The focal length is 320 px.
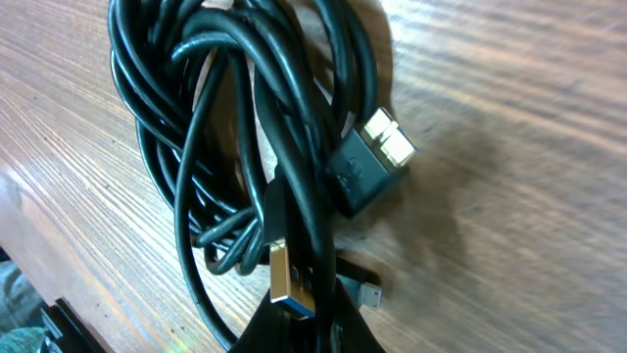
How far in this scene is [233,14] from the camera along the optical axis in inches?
3.53

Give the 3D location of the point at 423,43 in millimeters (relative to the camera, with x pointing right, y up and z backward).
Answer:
(31, 36, -87)

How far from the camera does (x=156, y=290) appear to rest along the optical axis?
0.728 ft

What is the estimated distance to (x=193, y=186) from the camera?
0.130 metres

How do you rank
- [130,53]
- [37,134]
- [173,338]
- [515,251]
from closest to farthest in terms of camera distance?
1. [515,251]
2. [130,53]
3. [173,338]
4. [37,134]

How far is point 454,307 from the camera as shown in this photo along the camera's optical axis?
0.338 feet

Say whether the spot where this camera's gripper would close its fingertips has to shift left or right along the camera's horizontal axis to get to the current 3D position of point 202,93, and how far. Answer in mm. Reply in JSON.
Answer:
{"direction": "left", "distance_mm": 40}

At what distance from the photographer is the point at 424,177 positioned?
97 millimetres

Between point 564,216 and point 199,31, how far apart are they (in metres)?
0.117

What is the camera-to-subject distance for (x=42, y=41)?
21.1cm

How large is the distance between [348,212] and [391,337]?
0.065 metres

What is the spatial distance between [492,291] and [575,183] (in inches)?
1.53

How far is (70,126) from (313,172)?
0.733 feet

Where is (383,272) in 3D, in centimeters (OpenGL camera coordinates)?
(2.6, -3.5, -11.4)

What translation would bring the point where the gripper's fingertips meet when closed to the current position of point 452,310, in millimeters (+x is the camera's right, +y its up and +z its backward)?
(47, -9, -9)

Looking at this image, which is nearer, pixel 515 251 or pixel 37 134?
pixel 515 251

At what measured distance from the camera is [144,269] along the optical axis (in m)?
0.222

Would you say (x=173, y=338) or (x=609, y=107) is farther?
(x=173, y=338)

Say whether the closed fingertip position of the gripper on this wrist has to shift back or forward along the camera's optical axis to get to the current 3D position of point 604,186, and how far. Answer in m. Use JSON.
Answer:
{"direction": "back", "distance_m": 0.021}

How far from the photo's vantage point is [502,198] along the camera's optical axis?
8.7 centimetres

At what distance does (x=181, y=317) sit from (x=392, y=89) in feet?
0.660

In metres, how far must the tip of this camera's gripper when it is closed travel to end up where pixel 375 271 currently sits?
0.032

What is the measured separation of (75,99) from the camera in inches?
8.21

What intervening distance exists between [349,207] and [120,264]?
0.753 feet

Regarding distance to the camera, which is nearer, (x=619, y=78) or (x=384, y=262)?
(x=619, y=78)

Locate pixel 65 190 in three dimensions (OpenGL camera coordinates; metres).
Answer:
(-0.207, -0.013, -0.265)

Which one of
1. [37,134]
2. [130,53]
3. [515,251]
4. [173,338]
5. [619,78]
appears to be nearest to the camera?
[619,78]
